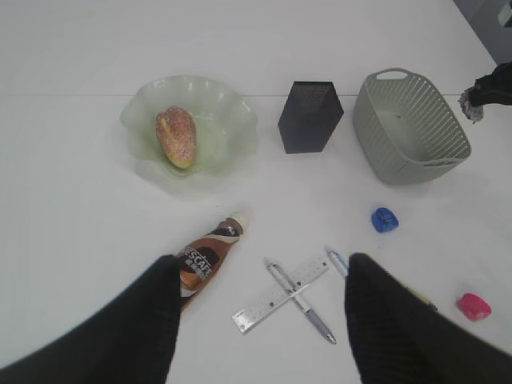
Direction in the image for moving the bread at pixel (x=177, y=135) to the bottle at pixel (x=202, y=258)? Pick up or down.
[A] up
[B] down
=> [B] down
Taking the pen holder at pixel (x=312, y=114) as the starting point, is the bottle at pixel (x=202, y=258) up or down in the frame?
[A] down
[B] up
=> [A] down
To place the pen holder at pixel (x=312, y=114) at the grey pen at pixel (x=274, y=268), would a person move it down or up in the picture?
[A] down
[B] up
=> [A] down
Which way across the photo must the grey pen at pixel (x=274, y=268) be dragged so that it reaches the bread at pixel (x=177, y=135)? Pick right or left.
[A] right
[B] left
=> [B] left
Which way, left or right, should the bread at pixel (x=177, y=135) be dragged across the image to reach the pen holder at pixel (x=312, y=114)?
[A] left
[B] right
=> [B] right
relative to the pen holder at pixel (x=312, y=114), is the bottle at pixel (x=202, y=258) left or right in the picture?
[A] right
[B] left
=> [B] left
